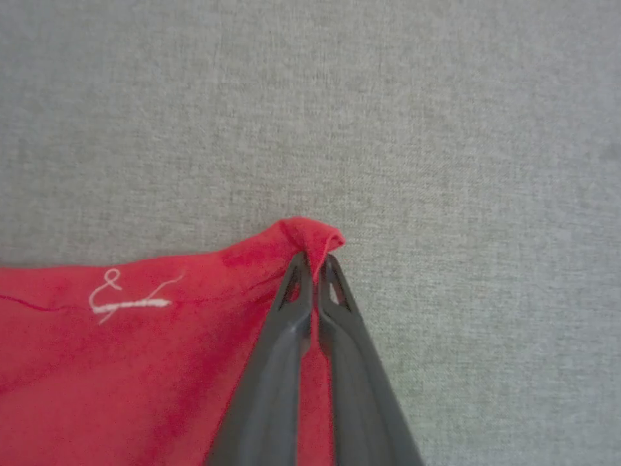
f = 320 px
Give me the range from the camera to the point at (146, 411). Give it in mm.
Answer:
That's 103 mm.
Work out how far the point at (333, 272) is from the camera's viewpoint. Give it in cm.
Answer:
It's about 9.5 cm away.
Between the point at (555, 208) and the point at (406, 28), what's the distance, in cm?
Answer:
About 9.7 cm, straight-line.
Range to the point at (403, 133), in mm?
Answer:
That's 126 mm.
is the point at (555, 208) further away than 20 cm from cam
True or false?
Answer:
false
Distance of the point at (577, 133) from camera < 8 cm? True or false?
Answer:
false
